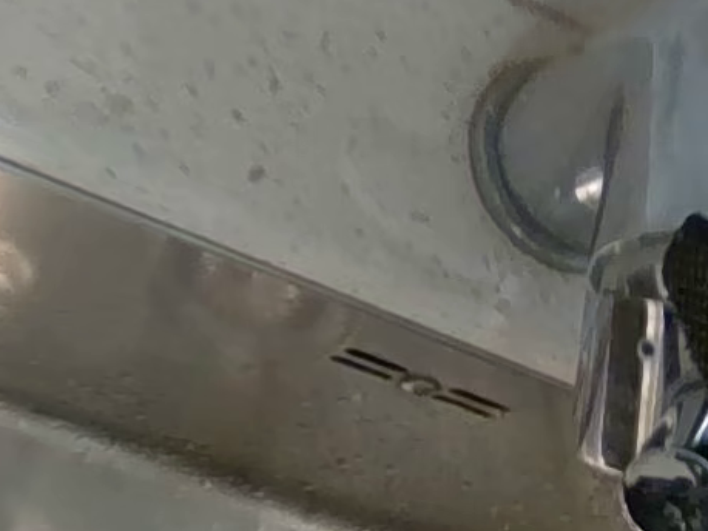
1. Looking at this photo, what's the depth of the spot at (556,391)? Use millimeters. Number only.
291
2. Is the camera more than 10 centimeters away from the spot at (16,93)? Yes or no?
yes
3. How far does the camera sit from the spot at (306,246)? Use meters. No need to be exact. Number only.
0.25
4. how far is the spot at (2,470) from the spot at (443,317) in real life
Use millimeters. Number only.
221
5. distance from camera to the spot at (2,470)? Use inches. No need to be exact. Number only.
16
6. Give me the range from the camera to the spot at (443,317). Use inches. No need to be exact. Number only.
11
